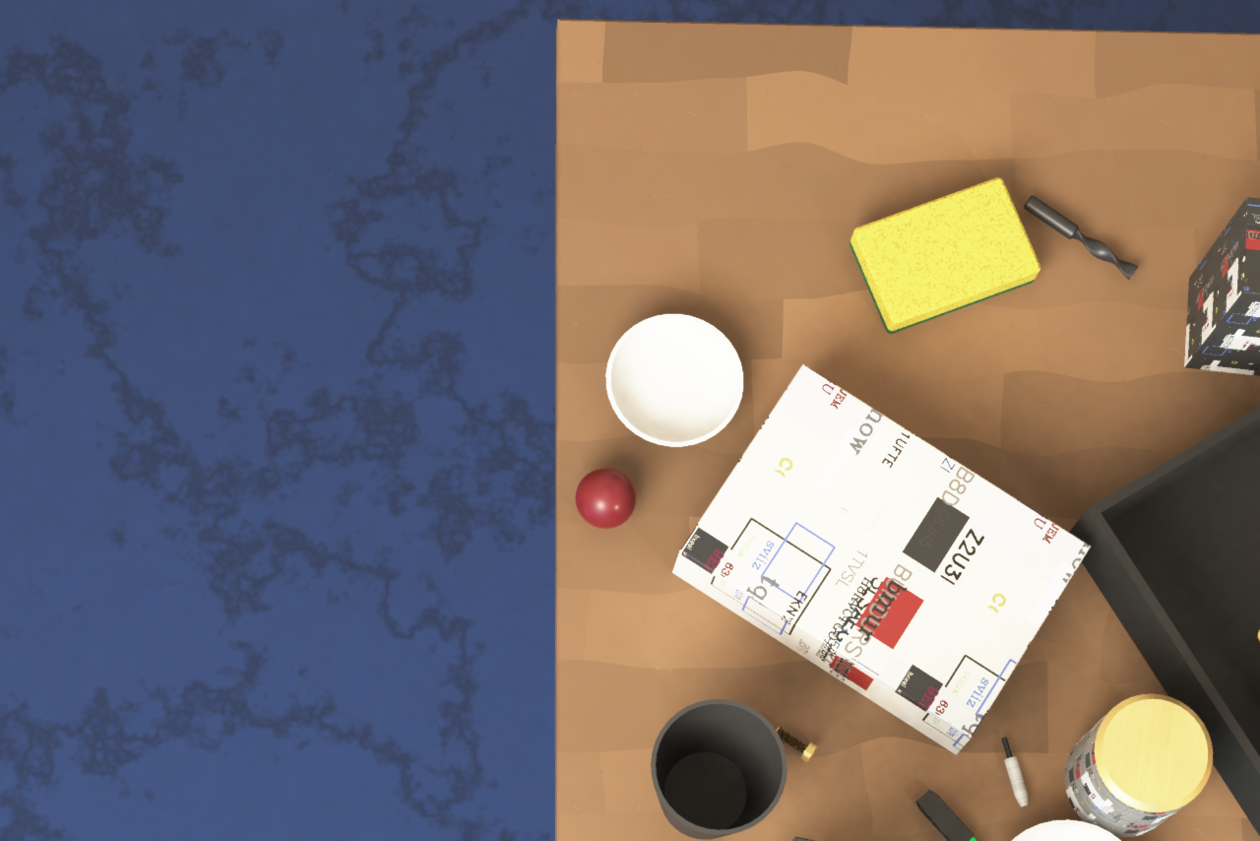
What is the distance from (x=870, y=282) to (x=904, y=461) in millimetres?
145

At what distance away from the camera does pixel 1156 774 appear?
2.194 metres

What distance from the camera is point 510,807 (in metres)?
3.134

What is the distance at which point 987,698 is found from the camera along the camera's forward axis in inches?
88.48

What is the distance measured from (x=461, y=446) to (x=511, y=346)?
0.346 feet

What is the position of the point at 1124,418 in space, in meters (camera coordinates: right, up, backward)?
(0.329, 0.002, -2.370)

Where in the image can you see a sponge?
(944, 255)

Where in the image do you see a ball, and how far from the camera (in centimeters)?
(605, 497), 229.1 centimeters

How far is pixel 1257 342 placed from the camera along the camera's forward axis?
2.313m

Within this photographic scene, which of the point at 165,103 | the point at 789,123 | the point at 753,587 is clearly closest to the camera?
the point at 753,587

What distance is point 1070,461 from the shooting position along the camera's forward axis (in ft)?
7.741

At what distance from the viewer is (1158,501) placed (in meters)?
2.353

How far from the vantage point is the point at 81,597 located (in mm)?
3158

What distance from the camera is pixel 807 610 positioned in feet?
7.398

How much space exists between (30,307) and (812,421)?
3.777 feet

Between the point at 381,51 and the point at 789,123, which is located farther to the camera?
the point at 381,51

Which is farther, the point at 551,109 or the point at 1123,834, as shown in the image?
the point at 551,109

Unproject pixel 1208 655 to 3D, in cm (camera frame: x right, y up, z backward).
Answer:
(37.8, -15.3, -232.7)

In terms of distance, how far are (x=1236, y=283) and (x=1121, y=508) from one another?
0.576ft
